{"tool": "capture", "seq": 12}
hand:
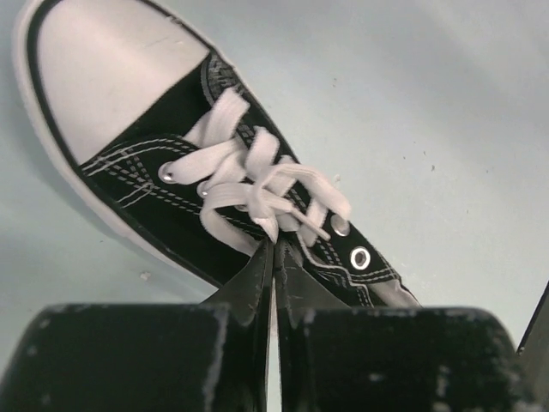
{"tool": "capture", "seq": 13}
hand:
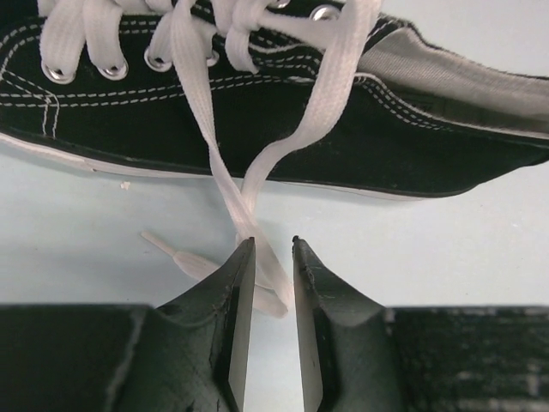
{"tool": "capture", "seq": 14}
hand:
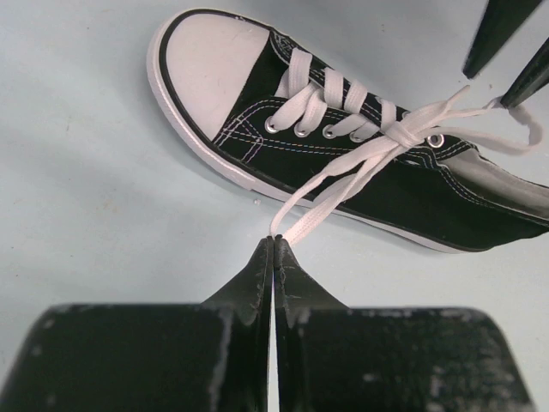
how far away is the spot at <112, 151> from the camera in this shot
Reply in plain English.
The spot at <112, 151> lies at roughly 20.5 cm from the camera.
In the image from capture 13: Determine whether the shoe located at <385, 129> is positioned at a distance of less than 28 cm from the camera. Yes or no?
yes
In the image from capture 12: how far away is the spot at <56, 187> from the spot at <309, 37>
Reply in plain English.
The segment joining the spot at <309, 37> and the spot at <56, 187> has a length of 15.8 cm.
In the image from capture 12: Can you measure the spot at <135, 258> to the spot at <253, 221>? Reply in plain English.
From the spot at <135, 258> to the spot at <253, 221> it is 6.9 cm.
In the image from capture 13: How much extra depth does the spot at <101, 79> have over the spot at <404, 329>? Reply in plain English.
Behind the spot at <404, 329>, at a greater camera distance, sits the spot at <101, 79>, by 7.7 cm.
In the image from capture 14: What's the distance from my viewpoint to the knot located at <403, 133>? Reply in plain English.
The camera is separated from the knot located at <403, 133> by 16.1 cm.
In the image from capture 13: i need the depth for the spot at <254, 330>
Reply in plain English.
The distance from the camera to the spot at <254, 330> comes out to 17.8 cm.
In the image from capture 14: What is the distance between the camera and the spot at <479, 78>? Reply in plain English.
Measured from the camera, the spot at <479, 78> is 25.9 cm away.
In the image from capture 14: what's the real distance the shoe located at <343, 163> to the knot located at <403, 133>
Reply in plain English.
Going straight from the shoe located at <343, 163> to the knot located at <403, 133> covers 3.2 cm.
